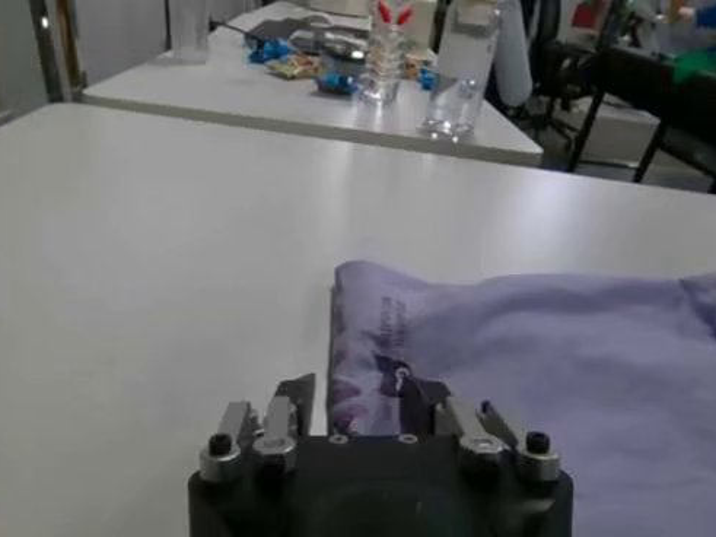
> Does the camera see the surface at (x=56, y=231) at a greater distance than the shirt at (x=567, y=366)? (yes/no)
yes
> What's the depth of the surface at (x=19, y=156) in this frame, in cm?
39.2 cm
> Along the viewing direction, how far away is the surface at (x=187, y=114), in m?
0.584 m
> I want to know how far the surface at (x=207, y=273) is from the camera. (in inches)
11.7 in
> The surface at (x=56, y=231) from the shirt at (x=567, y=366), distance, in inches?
12.8 in
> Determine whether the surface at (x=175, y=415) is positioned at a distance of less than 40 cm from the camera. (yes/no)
yes
